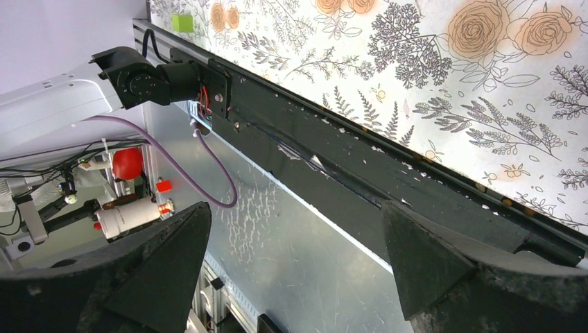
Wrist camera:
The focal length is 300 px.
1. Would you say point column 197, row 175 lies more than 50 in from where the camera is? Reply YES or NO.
NO.
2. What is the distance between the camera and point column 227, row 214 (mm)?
Close to 603 mm.
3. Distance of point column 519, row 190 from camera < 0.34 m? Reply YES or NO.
YES.
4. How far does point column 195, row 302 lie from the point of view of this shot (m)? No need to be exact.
0.87 m, roughly.
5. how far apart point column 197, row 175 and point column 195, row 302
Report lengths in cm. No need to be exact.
~44 cm
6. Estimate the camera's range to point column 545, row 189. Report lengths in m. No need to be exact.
Maybe 0.22 m.
